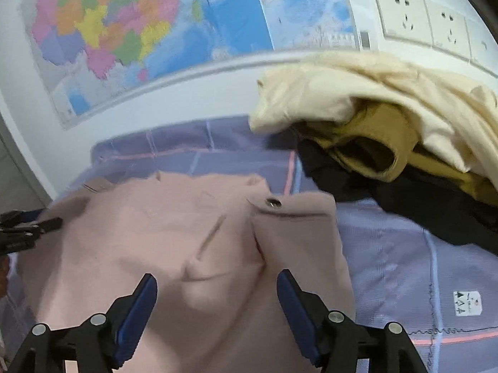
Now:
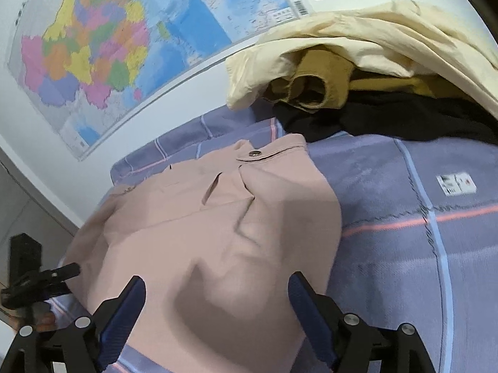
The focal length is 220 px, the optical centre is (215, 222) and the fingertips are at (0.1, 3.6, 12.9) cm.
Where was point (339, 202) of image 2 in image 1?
[356, 299]
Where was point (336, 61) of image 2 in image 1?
[407, 131]
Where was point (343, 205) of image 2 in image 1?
[360, 305]
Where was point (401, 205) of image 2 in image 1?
[416, 320]
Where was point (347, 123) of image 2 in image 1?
[382, 194]
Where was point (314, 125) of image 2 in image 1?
[347, 186]
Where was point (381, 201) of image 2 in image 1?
[398, 310]
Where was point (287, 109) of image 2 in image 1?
[317, 152]
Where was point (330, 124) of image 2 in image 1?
[362, 187]
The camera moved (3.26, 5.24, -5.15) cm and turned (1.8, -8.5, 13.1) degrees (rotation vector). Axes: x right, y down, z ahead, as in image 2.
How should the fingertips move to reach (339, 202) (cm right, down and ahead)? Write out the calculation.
In image 1: (356, 299)
Lens distortion: too large to triangulate
Estimated depth ≈ 16.7 cm
Right of the camera ≈ 10.7 cm
Down from the camera ≈ -1.7 cm
From the fingertips = (right, down, depth) − fingertips = (10.7, -1.7, 16.7) − (0.1, 3.6, 12.9) = (10.6, -5.3, 3.8) cm
Is that point where the fingertips would close? no
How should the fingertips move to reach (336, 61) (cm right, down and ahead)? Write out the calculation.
In image 1: (407, 131)
Lens distortion: too large to triangulate
Estimated depth ≈ 15.7 cm
Right of the camera ≈ 12.7 cm
Down from the camera ≈ -16.8 cm
From the fingertips = (right, down, depth) − fingertips = (12.7, -16.8, 15.7) − (0.1, 3.6, 12.9) = (12.6, -20.4, 2.8) cm
Is that point where the fingertips would close? no
